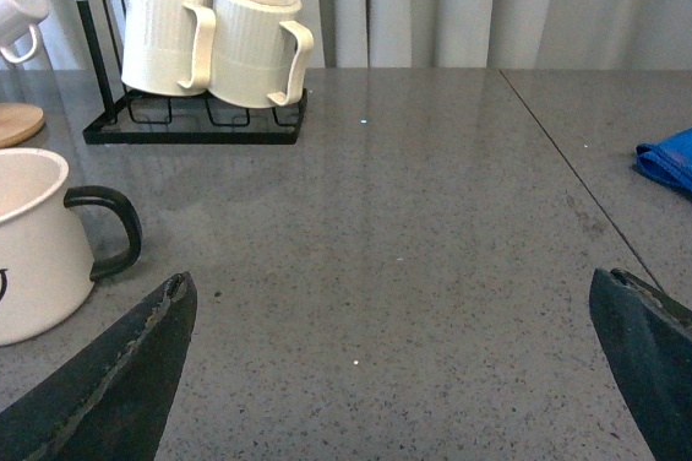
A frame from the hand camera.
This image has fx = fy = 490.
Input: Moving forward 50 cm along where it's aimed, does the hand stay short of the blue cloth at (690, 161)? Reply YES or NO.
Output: NO.
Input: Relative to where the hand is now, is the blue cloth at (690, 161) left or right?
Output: right
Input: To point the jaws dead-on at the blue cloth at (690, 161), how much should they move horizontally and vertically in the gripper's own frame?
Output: Right 29.7 cm / down 13.2 cm.
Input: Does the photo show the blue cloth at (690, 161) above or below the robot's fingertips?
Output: Above.
